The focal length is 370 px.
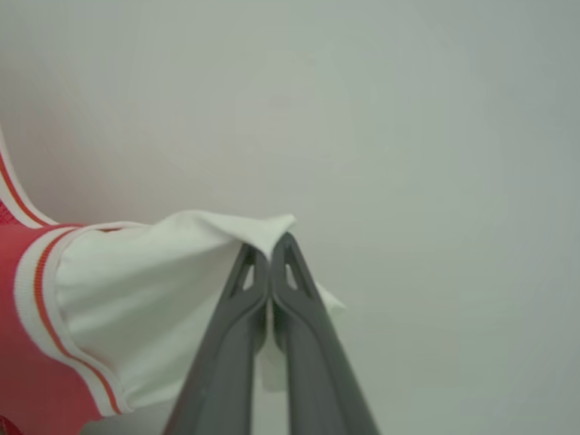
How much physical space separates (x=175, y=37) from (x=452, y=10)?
18.9 centimetres

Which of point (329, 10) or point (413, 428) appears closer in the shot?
point (329, 10)

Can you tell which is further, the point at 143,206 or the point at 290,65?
the point at 143,206

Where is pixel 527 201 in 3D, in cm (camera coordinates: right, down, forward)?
(17.3, -1.2, 27.5)

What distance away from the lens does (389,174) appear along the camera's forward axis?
281 millimetres

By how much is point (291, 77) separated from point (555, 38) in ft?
0.557

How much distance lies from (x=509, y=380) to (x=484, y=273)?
0.373ft

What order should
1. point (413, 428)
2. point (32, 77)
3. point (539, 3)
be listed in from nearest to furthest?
point (539, 3), point (32, 77), point (413, 428)

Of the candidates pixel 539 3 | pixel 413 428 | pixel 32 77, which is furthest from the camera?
pixel 413 428

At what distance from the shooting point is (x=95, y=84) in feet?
0.926

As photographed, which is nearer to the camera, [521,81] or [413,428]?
[521,81]

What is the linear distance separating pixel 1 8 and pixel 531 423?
0.584 metres

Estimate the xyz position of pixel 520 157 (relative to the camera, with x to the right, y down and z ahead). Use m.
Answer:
(0.162, -0.042, 0.265)

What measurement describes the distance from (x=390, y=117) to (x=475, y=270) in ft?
0.461

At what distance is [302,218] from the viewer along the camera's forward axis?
30.1cm

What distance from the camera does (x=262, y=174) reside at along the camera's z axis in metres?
0.292

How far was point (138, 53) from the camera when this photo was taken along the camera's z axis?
27.1cm

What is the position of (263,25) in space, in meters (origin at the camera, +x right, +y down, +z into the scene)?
(-0.018, -0.134, 0.255)

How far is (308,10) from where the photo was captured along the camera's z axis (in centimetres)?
24.8

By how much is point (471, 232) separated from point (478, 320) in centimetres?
8.2

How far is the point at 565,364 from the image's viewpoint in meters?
0.318

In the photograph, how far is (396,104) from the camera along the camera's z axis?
0.263 m

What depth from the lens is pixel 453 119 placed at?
262 millimetres
